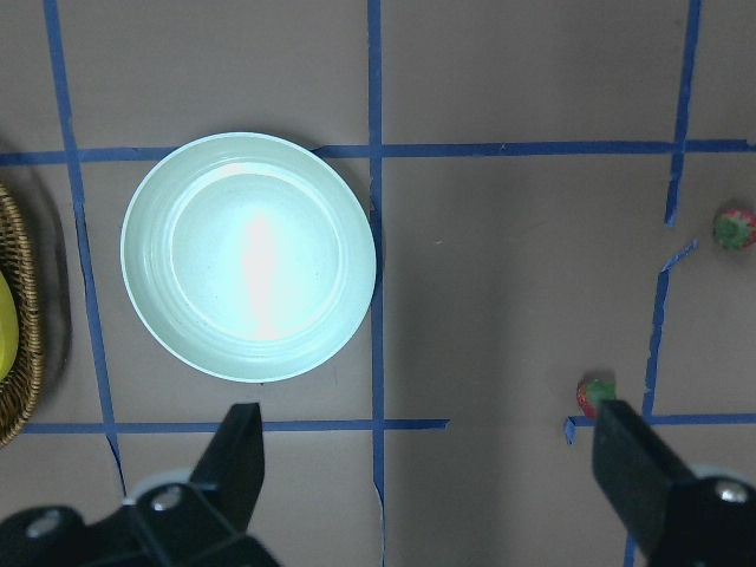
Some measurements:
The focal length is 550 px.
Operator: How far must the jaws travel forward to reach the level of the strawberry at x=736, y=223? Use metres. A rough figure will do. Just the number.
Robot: 0.28
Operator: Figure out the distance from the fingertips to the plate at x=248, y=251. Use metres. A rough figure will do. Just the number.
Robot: 0.32
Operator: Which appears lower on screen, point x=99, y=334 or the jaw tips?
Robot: the jaw tips
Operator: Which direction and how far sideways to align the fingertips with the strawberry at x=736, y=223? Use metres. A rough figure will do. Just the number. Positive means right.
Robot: +0.25
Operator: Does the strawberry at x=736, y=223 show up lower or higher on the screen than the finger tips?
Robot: higher
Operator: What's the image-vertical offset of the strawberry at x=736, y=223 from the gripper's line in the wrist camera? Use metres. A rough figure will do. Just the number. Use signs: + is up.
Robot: +0.03
